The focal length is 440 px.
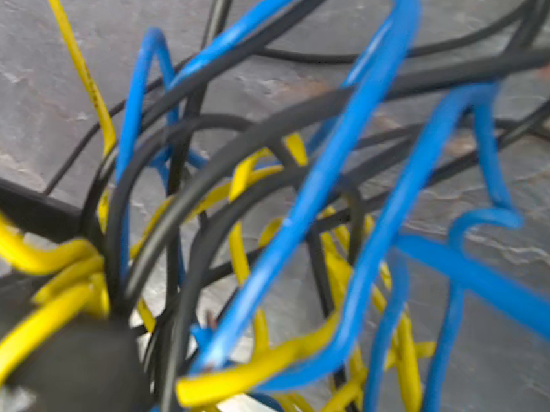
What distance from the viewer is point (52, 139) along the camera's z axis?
203 mm

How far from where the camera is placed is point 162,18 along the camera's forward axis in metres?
0.199

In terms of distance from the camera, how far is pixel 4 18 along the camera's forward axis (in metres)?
0.216

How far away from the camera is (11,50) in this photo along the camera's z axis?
213 mm

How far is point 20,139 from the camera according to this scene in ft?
0.677

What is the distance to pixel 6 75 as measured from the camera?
212mm

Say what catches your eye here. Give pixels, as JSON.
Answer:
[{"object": "cables", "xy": [312, 238]}]

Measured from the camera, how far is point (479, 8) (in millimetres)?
179

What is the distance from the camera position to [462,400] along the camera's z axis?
0.551 ft
